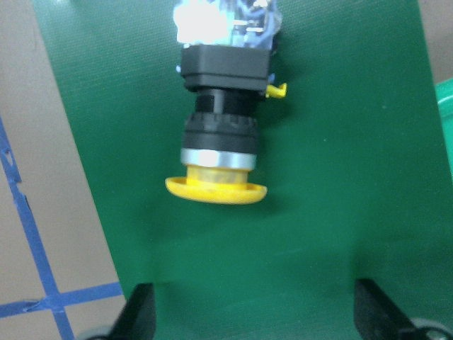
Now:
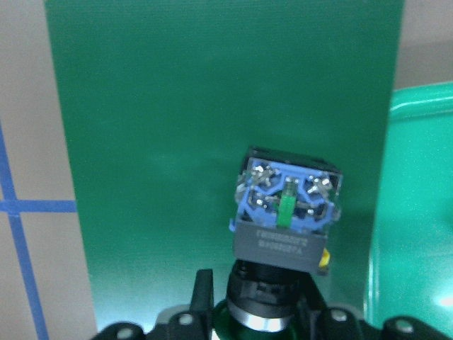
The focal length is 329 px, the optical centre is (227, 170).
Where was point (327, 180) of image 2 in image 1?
moved
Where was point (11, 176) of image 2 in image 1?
[51, 268]
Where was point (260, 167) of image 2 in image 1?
moved
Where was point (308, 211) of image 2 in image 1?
moved
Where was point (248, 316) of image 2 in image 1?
moved
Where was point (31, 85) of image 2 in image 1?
[59, 170]
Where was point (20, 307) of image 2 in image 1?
out of view
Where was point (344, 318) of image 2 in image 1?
on the gripper
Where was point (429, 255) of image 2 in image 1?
out of view
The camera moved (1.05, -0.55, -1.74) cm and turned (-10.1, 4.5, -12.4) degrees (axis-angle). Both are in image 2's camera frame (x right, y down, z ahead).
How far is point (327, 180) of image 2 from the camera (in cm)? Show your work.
In image 1: it moved, so can't triangulate
Depth by eye ≈ 12.4 cm
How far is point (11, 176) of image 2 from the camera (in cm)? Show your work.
In image 1: (51, 268)
Lens distortion: small
Without the rotation = (51, 268) rotated by (10.1, -4.5, 12.4) degrees = (10, 168)
Parallax in y = 168 - 176 = -8 px, too small to triangulate
Depth by eye ≈ 24.1 cm
